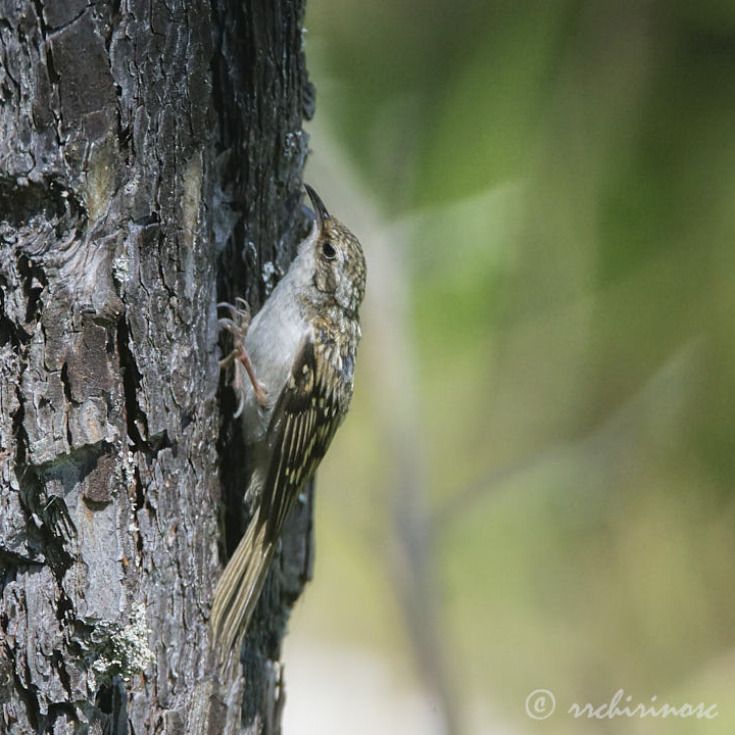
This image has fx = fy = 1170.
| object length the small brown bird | 12.0 cm |
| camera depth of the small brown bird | 31.8 cm |
